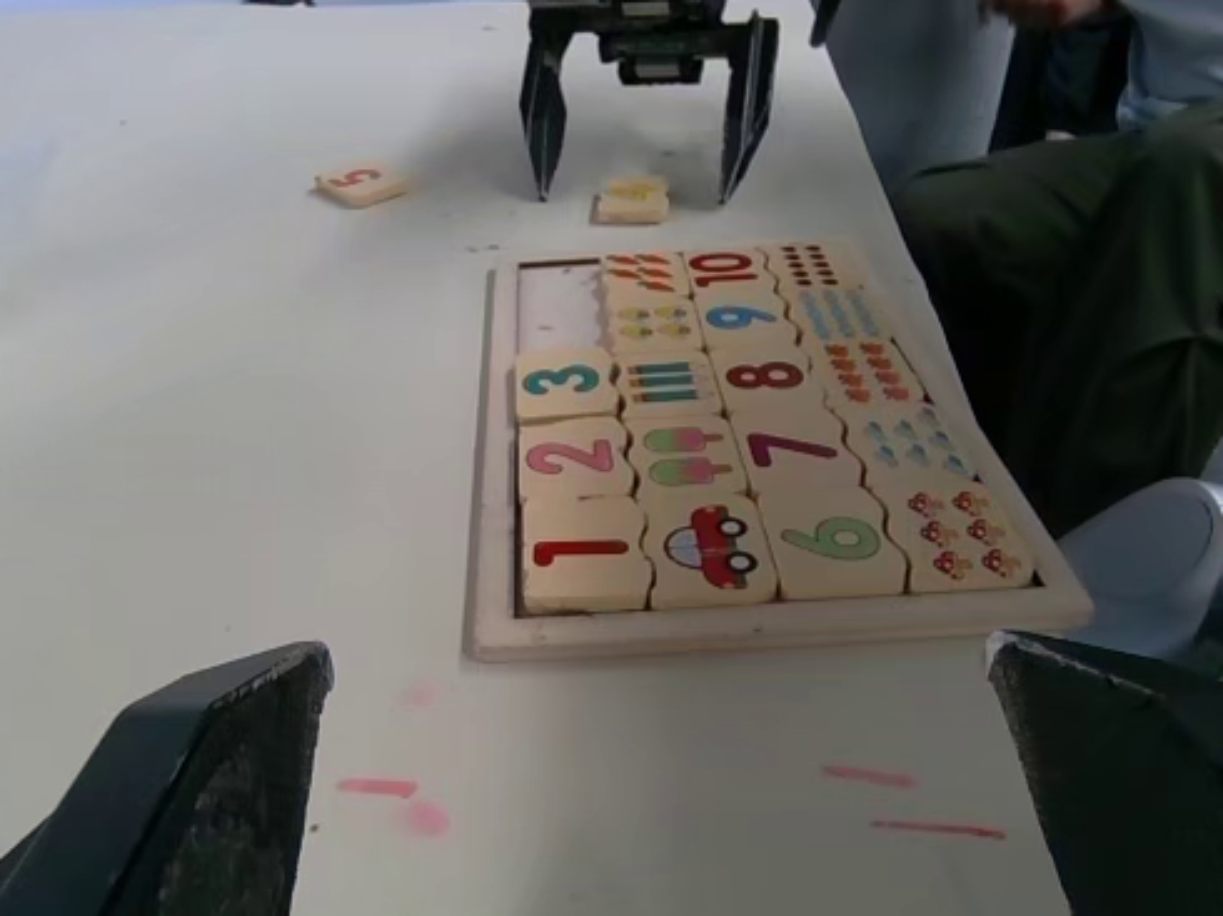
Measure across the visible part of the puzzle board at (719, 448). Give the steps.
Physical size ≈ 13.1 cm
Edges: (477, 463), (980, 432)
Apparent size = √((980 − 477)² + (463 − 432)²) = 504 px
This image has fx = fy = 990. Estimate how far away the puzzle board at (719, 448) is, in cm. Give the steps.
Distance = focal length × physical size / apparent size = 990 × 13.1 / 504 = 25.7 cm
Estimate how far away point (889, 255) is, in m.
0.35
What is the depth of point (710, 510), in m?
0.23
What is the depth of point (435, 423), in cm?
27.6
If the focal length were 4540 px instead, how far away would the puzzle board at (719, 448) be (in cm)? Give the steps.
Distance = focal length × physical size / apparent size = 4540 × 13.1 / 504 = 118.0 cm
